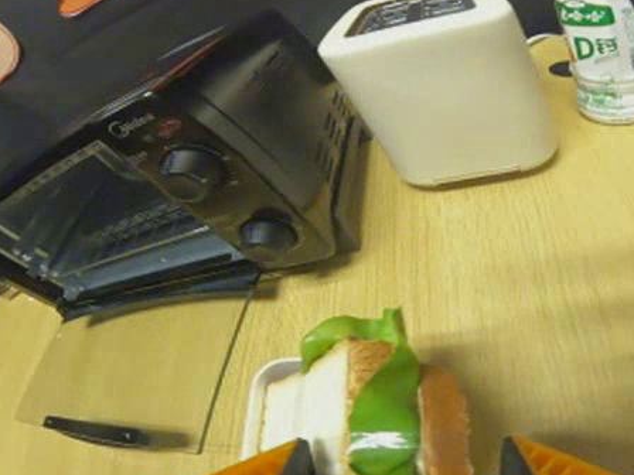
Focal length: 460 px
Q: Is the surface at (x=392, y=30) nearer to the camera than the surface at (x=75, y=243), or the other way round?
A: the surface at (x=392, y=30)
Q: how far is it the surface at (x=64, y=192) to the surface at (x=53, y=347)
No need to be exact.
A: ~21 centimetres
Q: Can you tell how far the surface at (x=102, y=242) is from the camera? No need to be exact.
A: ~48 centimetres
Q: What's the range from the camera to the surface at (x=374, y=41)? No need to be exact.
A: ~24 centimetres
Q: What distance separates the surface at (x=102, y=242) from the surface at (x=106, y=262)? No need to be exact.
A: ~5 centimetres
